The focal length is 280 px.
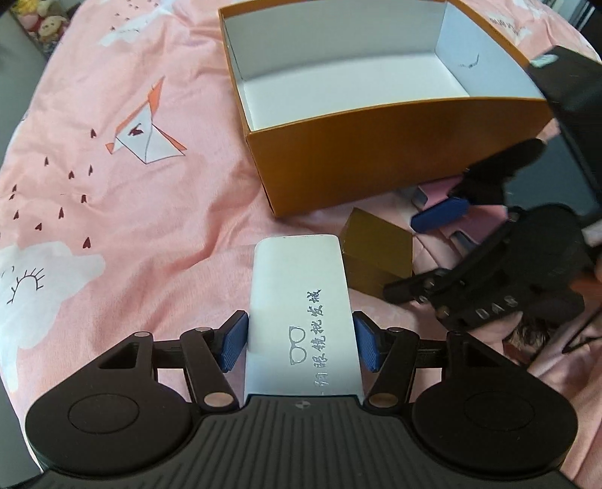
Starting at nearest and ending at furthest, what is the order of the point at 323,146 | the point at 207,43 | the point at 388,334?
the point at 388,334, the point at 323,146, the point at 207,43

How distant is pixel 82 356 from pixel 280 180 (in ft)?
0.580

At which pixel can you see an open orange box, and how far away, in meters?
[395, 158], 0.183 meters

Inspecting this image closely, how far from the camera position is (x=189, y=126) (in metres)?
0.251

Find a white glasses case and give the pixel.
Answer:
[301, 301]

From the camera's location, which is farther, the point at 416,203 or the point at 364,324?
the point at 416,203

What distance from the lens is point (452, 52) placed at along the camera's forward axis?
0.272 meters

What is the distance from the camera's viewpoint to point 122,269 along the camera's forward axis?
0.203m

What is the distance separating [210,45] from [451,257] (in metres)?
0.381

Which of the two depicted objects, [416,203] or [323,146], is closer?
[323,146]

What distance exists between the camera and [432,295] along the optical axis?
0.158 m

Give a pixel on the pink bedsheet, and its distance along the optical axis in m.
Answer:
[131, 207], 0.237 m

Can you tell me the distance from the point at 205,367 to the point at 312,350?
0.058 meters

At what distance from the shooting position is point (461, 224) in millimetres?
209

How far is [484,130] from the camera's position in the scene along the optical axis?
0.568ft

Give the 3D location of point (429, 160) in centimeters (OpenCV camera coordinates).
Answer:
(10.2, -7.2, 19.9)

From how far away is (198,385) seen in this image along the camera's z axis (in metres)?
0.065

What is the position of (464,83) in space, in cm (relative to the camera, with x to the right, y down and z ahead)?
(22.2, -22.9, 28.2)

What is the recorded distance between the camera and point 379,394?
6.1 centimetres

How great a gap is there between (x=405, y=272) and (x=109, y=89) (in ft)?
1.379
